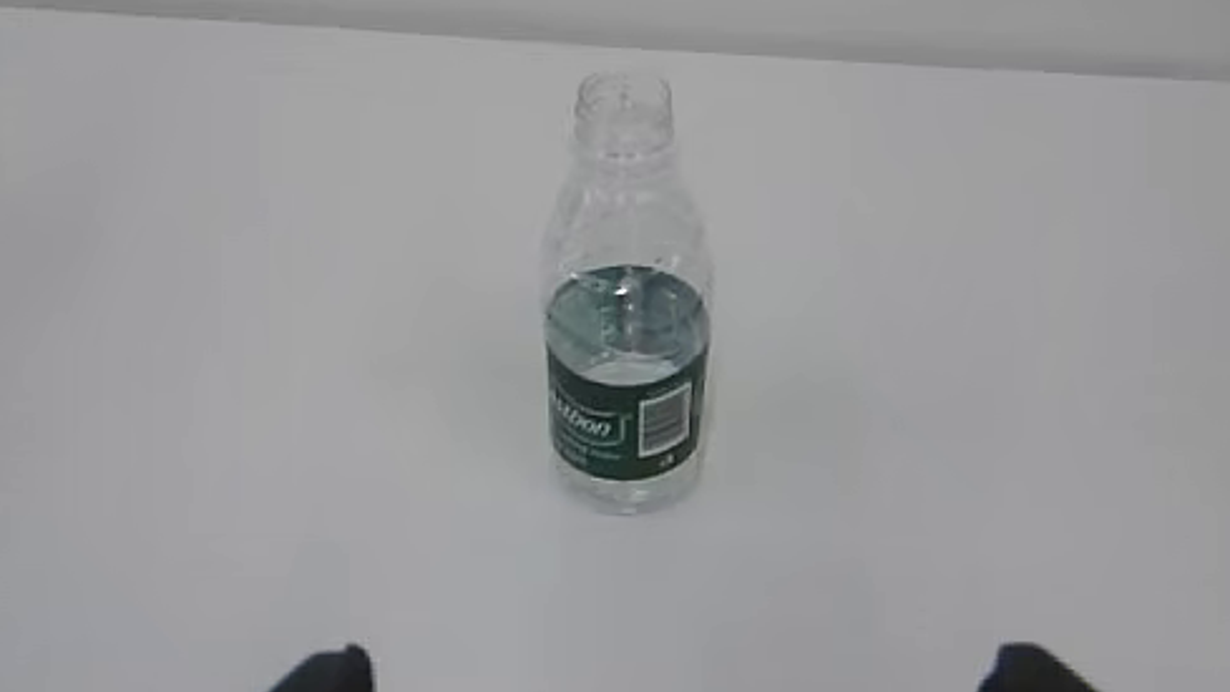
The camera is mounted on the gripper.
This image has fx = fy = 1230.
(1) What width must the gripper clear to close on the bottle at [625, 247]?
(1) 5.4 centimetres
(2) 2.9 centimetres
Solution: (1) 5.4 centimetres
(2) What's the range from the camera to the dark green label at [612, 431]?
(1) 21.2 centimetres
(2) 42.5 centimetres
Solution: (2) 42.5 centimetres
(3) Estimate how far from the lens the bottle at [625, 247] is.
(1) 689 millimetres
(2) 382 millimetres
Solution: (2) 382 millimetres
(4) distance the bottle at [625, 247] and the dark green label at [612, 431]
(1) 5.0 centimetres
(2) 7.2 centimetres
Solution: (2) 7.2 centimetres
